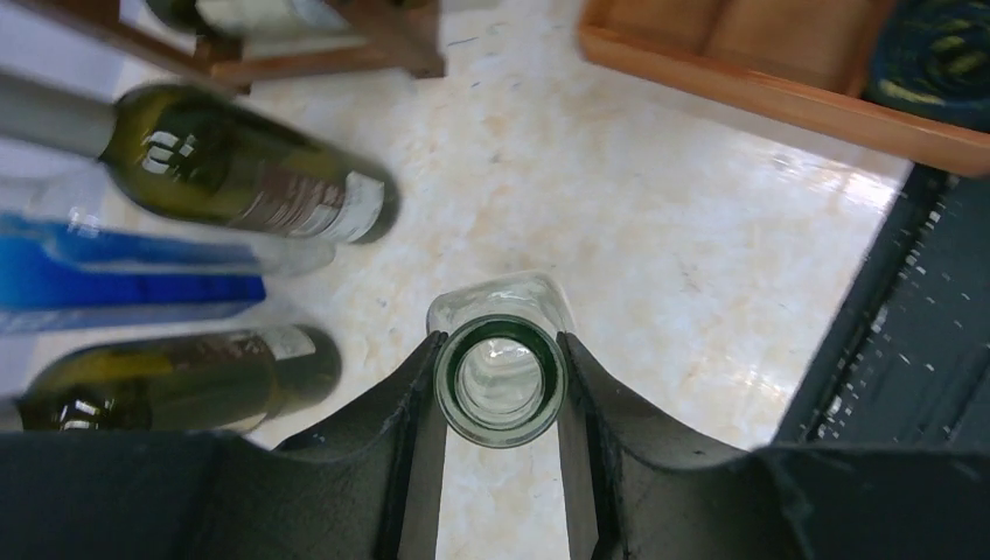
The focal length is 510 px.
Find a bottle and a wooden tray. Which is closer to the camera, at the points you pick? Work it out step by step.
Bottle: pixel (208, 163), depth ≈ 25.0 cm
Wooden tray: pixel (768, 55), depth ≈ 33.8 cm
Compare the depths: 25.0 < 33.8
Closer: bottle
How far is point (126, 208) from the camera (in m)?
0.274
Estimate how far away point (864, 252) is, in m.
0.323
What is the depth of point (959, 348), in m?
0.305
